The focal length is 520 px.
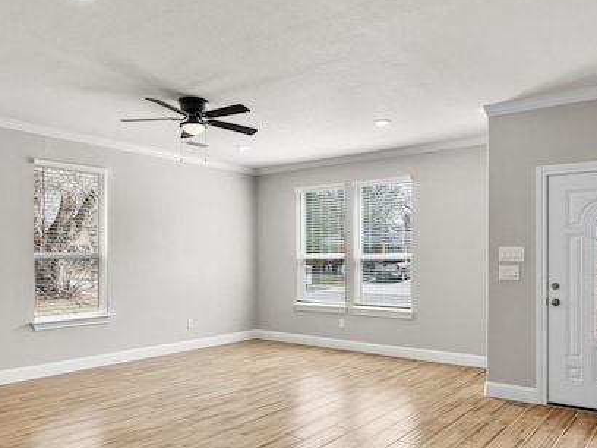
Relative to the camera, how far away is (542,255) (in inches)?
183

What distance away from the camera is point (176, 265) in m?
7.20

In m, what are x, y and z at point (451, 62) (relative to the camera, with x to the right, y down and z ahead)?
(1.14, -1.19, 3.95)

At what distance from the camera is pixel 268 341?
8.04 metres

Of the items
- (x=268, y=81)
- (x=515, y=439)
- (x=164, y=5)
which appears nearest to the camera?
(x=164, y=5)

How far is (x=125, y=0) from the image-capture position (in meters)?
3.02

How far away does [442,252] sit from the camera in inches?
256

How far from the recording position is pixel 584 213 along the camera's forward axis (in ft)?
14.7

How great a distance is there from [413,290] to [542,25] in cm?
397

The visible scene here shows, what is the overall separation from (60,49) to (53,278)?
10.1 feet

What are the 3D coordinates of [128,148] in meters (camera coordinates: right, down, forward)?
(-2.14, -0.93, 6.64)

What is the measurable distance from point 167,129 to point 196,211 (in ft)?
6.12

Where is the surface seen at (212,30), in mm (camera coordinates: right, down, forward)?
(-543, -1222, 3406)

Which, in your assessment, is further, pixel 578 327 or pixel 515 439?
pixel 578 327

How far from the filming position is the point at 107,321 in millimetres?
6302

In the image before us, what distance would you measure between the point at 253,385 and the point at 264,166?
12.8 feet

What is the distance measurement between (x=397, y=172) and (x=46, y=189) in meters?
4.29

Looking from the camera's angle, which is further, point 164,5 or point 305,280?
point 305,280

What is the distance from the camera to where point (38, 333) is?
5.68 m

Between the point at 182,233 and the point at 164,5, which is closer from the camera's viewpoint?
the point at 164,5

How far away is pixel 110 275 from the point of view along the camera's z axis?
6.38 meters

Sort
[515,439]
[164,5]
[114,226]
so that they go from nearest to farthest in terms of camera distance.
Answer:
[164,5] < [515,439] < [114,226]

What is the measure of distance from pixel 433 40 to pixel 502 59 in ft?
2.18
